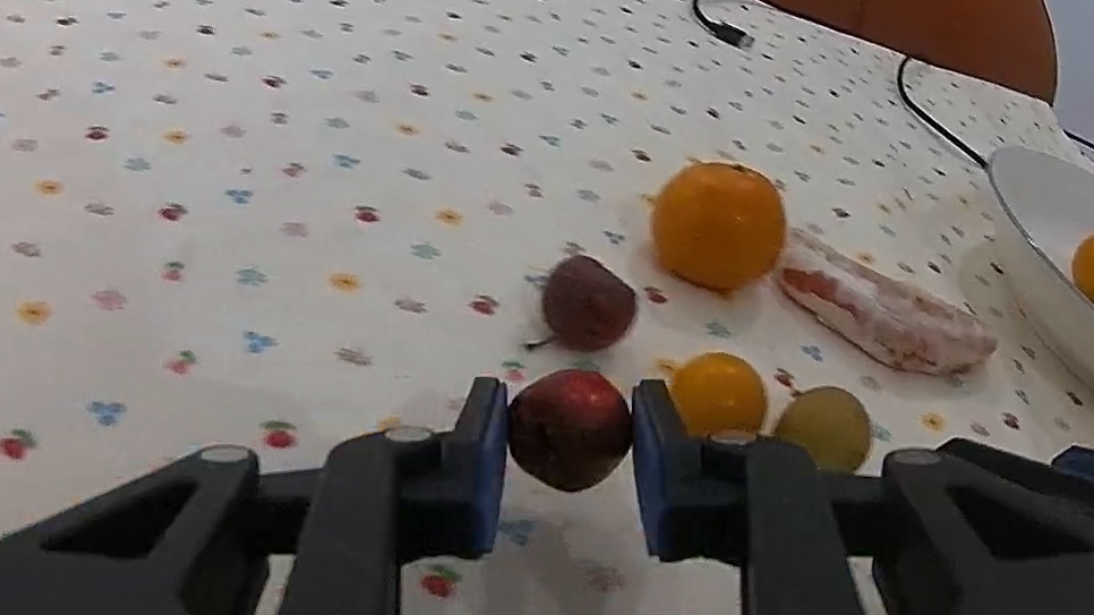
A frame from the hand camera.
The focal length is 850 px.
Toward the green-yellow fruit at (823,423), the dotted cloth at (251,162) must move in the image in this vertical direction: down.
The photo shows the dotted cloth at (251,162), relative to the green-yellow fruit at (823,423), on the left.
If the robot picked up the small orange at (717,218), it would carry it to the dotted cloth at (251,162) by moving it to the left in the frame.
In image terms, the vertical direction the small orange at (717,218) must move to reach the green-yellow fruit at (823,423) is down.
